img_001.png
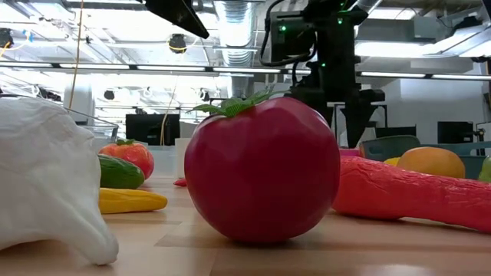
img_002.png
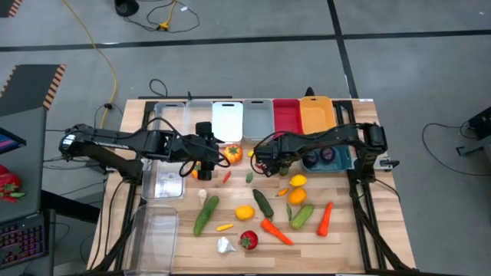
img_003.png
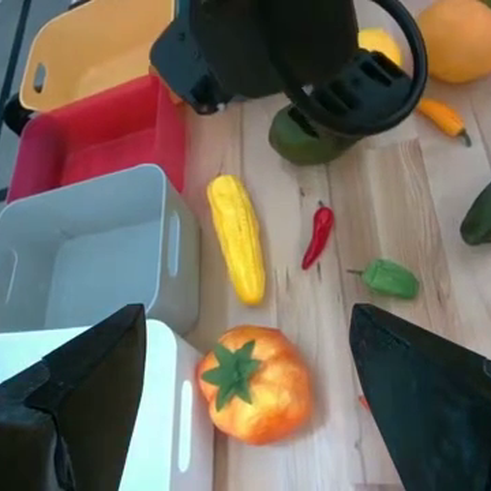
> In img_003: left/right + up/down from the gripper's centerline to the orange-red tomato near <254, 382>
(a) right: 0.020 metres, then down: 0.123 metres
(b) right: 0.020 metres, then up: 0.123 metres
(a) right: 0.020 metres, then down: 0.123 metres
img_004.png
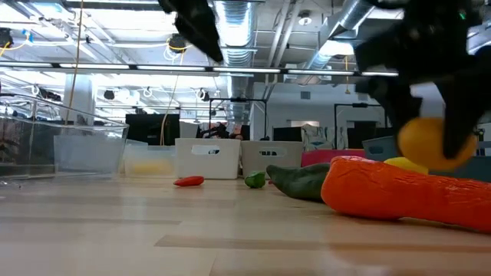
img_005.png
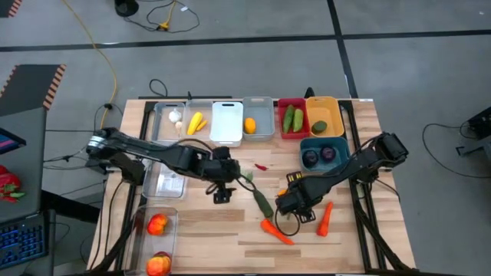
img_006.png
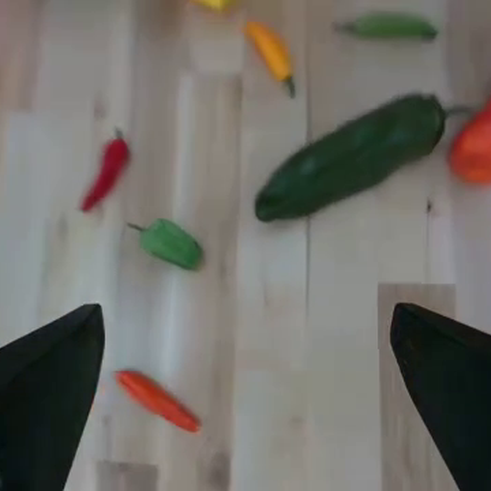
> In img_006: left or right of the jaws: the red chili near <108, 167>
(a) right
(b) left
(b) left
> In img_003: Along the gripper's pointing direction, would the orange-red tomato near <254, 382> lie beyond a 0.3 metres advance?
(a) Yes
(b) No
(b) No
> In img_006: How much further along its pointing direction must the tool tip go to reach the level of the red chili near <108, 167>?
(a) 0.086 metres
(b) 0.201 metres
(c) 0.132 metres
(b) 0.201 metres
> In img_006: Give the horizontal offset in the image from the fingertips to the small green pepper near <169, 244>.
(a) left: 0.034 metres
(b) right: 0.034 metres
(a) left: 0.034 metres
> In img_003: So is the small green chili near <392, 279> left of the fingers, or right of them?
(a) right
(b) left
(a) right
